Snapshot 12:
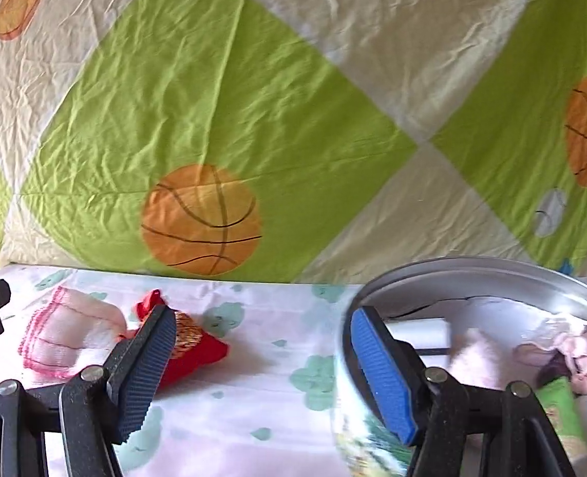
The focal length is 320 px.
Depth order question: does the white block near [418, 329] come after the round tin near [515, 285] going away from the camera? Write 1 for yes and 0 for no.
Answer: 0
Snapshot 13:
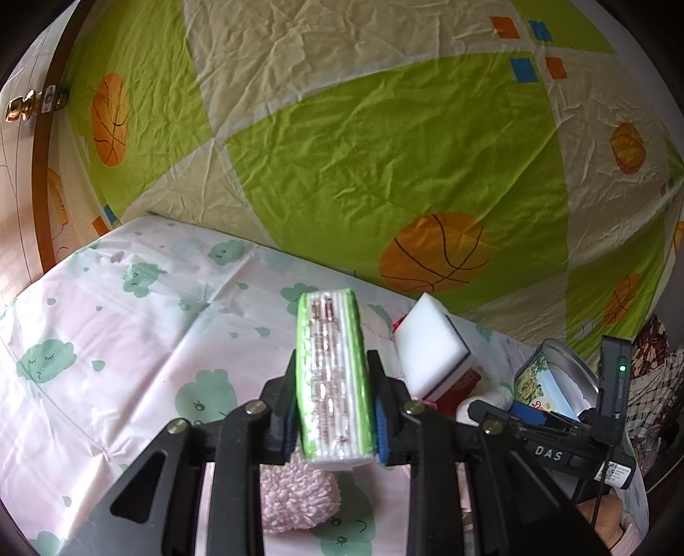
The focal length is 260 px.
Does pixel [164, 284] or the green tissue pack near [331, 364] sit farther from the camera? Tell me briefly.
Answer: Pixel [164, 284] lies farther out.
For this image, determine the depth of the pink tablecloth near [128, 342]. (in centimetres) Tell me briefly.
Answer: I'd estimate 16.2 centimeters.
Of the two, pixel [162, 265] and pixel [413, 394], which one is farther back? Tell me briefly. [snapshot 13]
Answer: Pixel [162, 265], by depth.
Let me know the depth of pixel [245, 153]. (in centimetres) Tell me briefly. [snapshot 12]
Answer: Its depth is about 30.9 centimeters.
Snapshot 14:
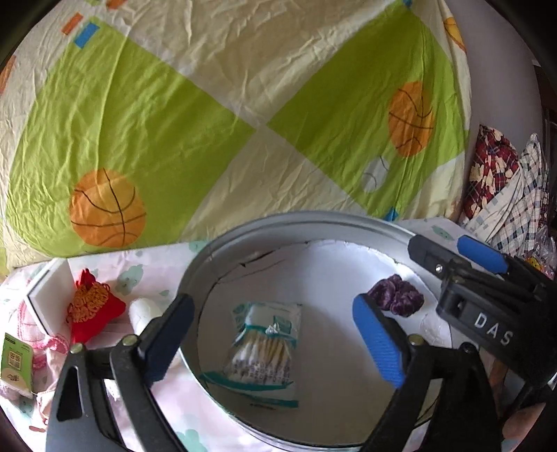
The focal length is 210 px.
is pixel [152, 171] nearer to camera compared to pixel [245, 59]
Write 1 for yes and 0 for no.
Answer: 0
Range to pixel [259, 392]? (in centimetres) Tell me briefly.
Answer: It's 10.5 centimeters away.
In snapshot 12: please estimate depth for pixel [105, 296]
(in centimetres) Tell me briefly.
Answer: That's 35.4 centimeters.
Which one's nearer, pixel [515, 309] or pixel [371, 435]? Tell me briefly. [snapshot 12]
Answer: Going with pixel [371, 435].
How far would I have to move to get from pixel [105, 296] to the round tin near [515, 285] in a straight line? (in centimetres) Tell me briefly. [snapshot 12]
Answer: ~49.2 centimeters
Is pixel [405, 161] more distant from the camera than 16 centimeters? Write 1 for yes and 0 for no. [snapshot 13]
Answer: 1
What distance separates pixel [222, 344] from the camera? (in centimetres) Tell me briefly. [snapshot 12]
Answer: Roughly 24.9 centimeters.
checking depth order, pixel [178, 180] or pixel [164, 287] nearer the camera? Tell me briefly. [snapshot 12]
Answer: Pixel [178, 180] is nearer the lens.
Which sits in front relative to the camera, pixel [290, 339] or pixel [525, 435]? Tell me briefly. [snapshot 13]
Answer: Going with pixel [525, 435].
